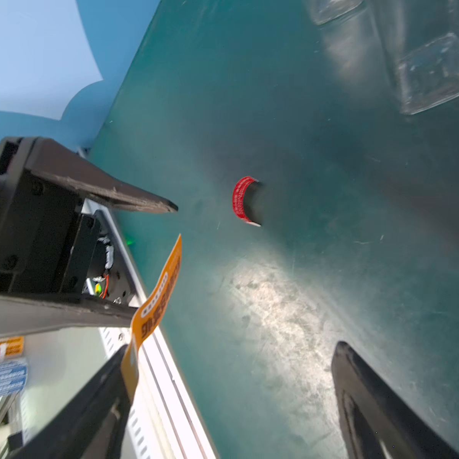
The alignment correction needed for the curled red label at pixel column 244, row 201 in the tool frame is 2cm right and 4cm down.
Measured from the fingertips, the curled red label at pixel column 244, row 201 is 22cm away.
